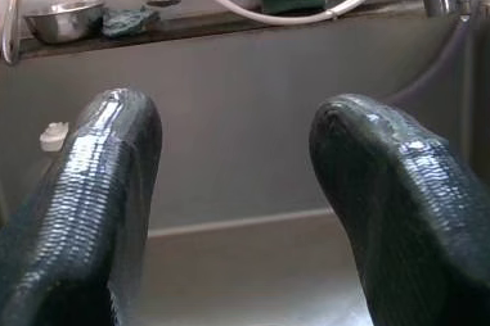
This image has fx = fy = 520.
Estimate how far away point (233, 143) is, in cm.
54.1
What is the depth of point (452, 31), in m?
0.511
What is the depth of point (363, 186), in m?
0.080
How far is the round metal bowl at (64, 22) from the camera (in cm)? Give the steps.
Real span ≈ 7.0 cm
Endpoints: (31, 29), (101, 15)
Span in pixels = sqrt((101 - 31)^2 + (29 - 15)^2) = 71 px
Depth = focal length * real span / span in pixels = 520 * 7.0 / 71 = 51.3 cm
